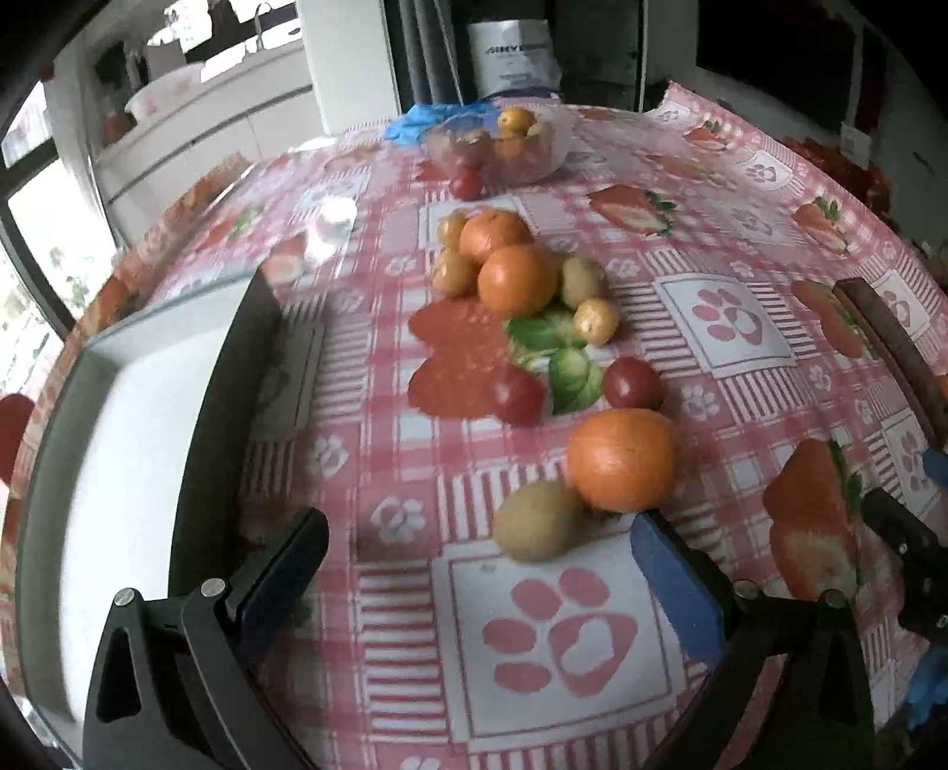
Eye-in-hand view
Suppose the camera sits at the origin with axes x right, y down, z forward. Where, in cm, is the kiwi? (1.7, 3.3, 9.9)
